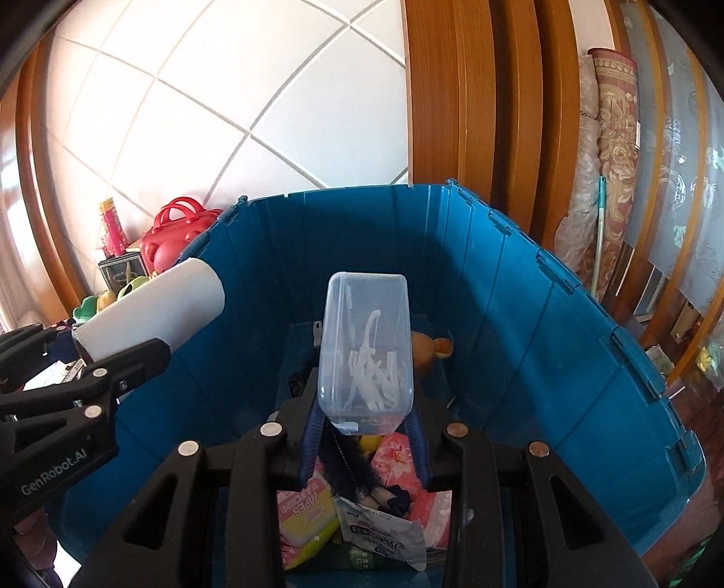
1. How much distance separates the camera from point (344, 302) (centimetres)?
10.4 cm
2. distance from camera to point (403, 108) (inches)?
23.9 in
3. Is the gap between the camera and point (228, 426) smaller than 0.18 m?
nope
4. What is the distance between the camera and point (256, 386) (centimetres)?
40.2 cm
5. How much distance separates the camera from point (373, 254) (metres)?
0.547 m
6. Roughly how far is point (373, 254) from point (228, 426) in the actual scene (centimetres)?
40.3 cm
